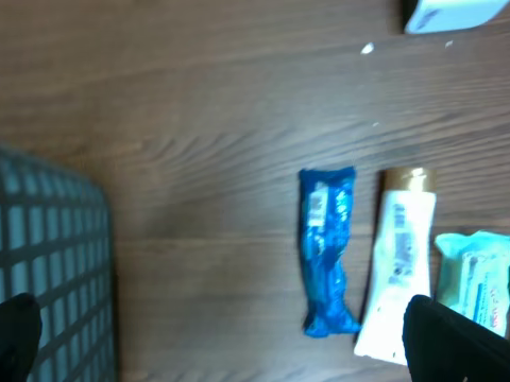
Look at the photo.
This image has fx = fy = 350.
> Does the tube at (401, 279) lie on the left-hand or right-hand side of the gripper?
Right.
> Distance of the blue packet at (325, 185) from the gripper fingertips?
310 millimetres.
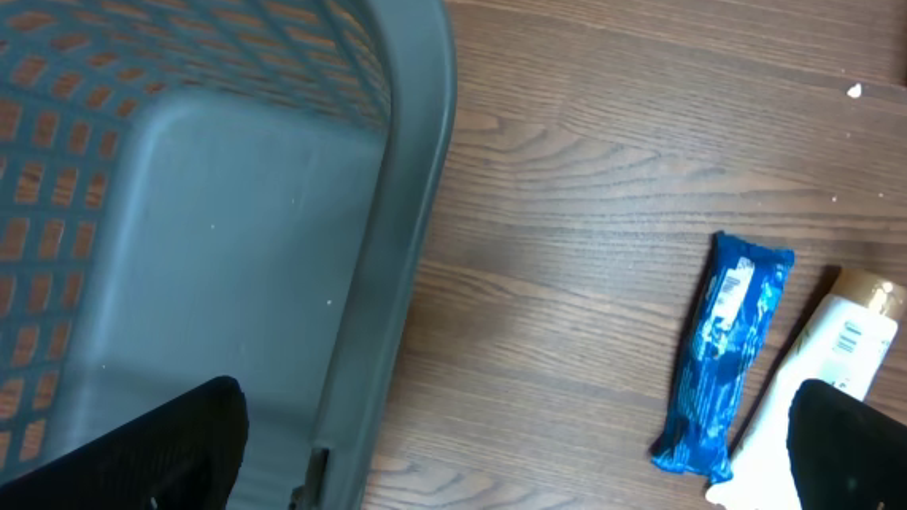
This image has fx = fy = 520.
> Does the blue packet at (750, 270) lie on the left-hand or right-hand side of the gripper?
Right.
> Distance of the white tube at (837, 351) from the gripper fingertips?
372 millimetres.
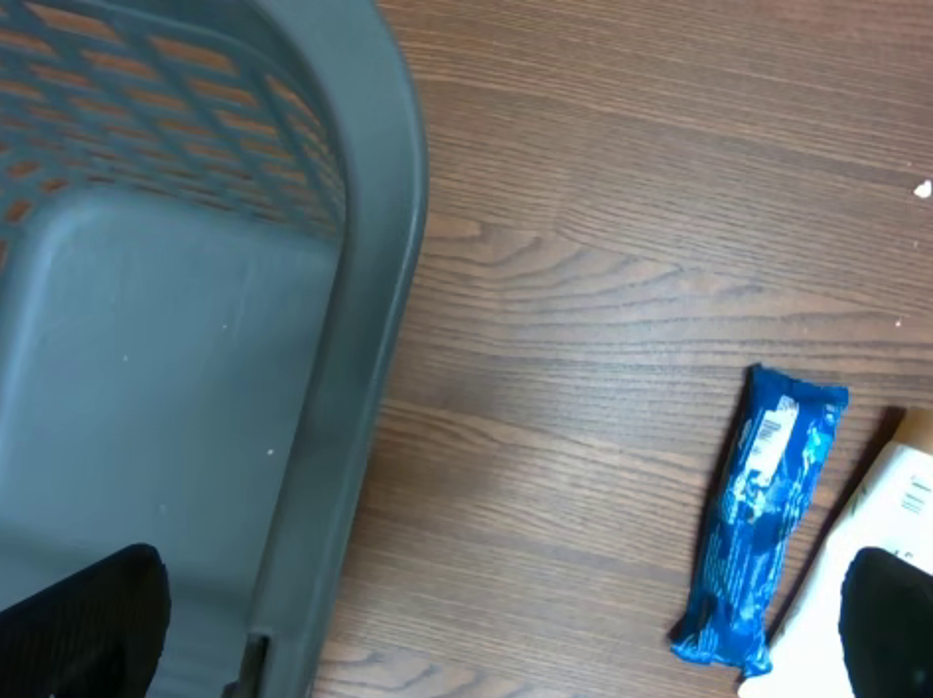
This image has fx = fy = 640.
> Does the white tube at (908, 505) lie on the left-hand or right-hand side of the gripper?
Right.
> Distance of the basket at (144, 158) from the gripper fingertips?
324 millimetres.
